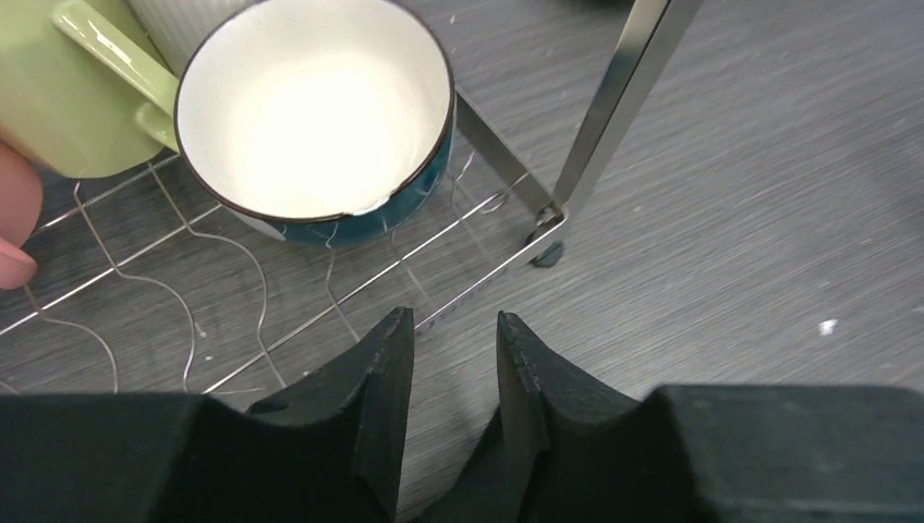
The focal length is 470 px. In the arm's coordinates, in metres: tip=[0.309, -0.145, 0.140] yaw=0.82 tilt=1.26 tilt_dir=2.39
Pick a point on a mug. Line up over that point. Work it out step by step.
Mug: pixel (303, 117)
Going straight down, the gripper lands at: (450, 379)
Offset right in the image ≈ -0.064 m
Offset up in the image ≈ 0.092 m
Image right, in the arm's axes = (cos(yaw), sin(yaw)) = (cos(0.82), sin(0.82)) = (0.682, 0.731)
Image up, in the arm's axes = (-sin(yaw), cos(yaw)) = (-0.731, 0.682)
Move = offset right × image right + offset up × image up = -0.064 × (0.682, 0.731) + 0.092 × (-0.731, 0.682) = (-0.111, 0.016) m
Target = tip + move = (0.309, -0.145) + (-0.111, 0.016) = (0.198, -0.129) m
Length of the move = √((-0.111)² + 0.016²) = 0.112 m
Lined up before moving (within 0.02 m)? 0.112 ≥ 0.02, so no
